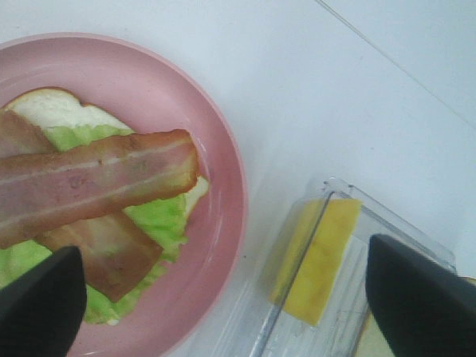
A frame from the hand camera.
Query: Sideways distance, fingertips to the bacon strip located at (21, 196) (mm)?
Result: 107 to the left
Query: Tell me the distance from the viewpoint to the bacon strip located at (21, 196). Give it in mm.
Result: 219
